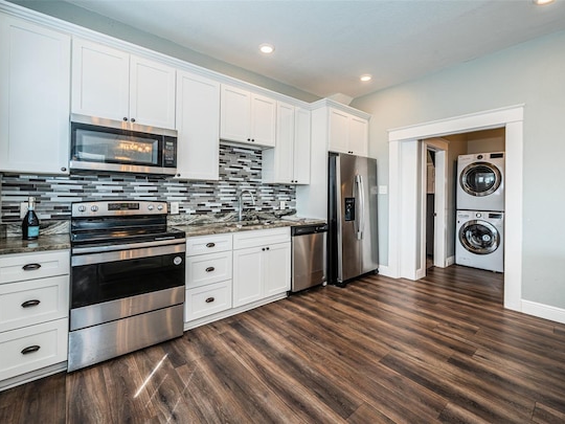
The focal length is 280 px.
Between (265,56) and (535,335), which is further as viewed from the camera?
(265,56)

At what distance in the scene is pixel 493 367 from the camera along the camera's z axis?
1.85 metres

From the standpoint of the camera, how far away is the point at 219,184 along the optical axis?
10.7 ft

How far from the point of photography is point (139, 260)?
2.09 metres

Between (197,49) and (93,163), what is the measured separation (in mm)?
1758

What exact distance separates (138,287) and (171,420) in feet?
3.17

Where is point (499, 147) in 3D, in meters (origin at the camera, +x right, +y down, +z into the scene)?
(4.00, -1.19, 4.93)

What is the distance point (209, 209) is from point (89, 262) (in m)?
1.41

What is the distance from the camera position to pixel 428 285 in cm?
359

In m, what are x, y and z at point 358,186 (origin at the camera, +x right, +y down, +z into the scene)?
(1.03, -0.34, 3.69)

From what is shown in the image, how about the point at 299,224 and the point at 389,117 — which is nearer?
the point at 299,224

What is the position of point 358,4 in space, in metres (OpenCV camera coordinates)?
(0.63, -1.70, 2.24)

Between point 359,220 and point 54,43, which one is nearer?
point 54,43

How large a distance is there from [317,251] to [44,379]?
8.62 ft

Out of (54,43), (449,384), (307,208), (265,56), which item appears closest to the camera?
(449,384)

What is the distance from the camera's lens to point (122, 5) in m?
2.37

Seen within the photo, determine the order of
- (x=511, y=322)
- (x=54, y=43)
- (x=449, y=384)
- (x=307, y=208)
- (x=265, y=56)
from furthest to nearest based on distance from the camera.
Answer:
(x=307, y=208), (x=265, y=56), (x=511, y=322), (x=54, y=43), (x=449, y=384)

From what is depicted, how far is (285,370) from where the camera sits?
6.15 ft

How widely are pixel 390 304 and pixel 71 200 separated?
319 centimetres

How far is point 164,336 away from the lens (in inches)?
87.7

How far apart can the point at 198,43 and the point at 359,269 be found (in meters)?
3.33

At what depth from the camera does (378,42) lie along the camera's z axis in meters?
2.80

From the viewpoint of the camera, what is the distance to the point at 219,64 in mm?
3285
